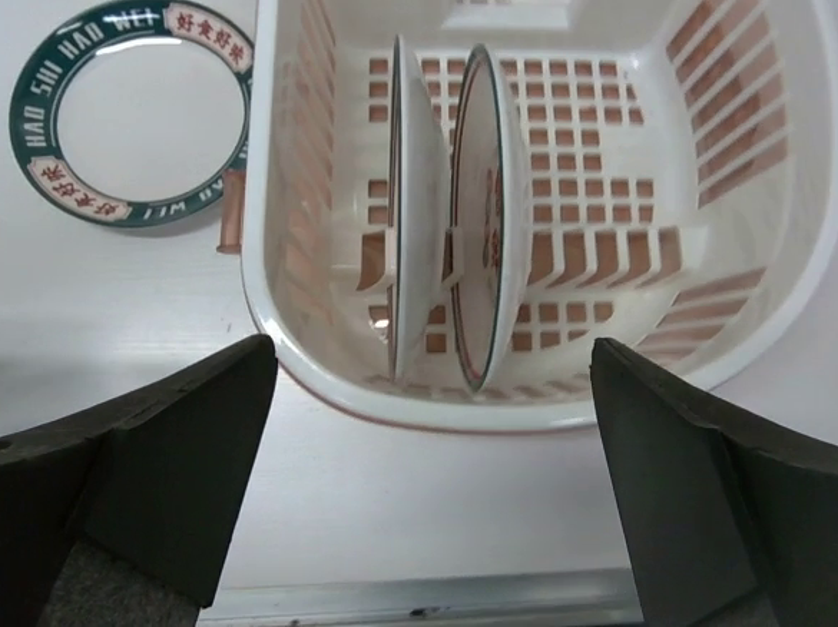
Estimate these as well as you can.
<question>How far does the TCP still need to travel forward to reach the level of the dish rack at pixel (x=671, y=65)? Report lengths in cm. No need to be exact. Just the number.</question>
<answer>35</answer>
<question>Should you shift left or right to be lined up with the dish rack?</question>
<answer>right</answer>
